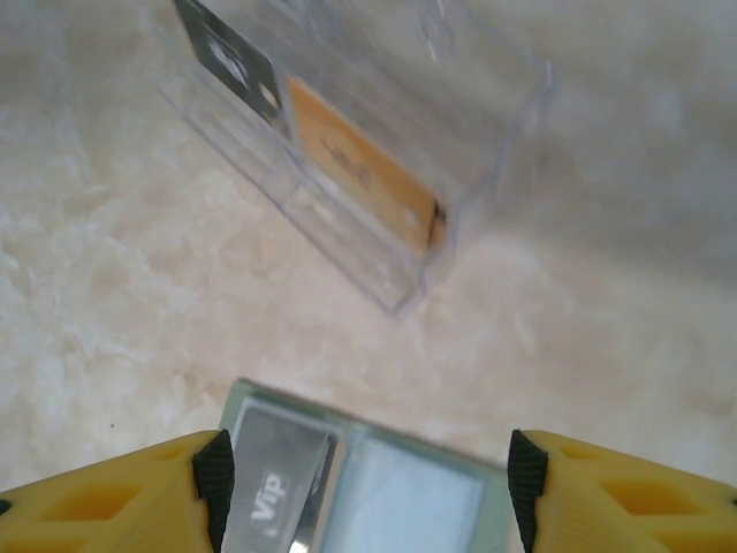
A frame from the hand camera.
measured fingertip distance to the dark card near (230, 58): 20.3 cm
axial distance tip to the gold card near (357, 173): 13.4 cm
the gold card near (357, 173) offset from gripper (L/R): Left: 0.5 cm
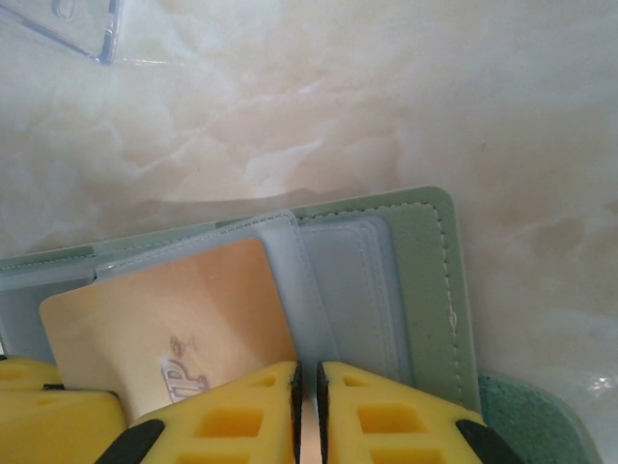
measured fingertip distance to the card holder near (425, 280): 3.7 cm
